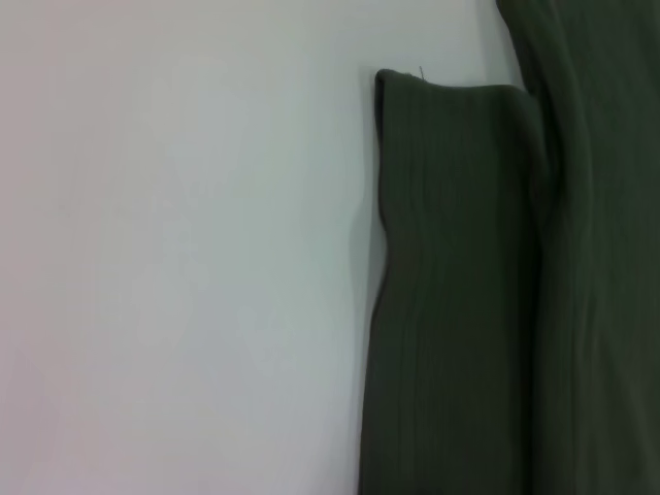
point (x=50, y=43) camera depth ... 191 millimeters
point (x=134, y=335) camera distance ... 178 millimeters
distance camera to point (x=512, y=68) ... 288 millimeters
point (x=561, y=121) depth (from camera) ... 269 millimeters
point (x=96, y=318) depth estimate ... 174 millimeters
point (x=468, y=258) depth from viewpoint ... 242 millimeters
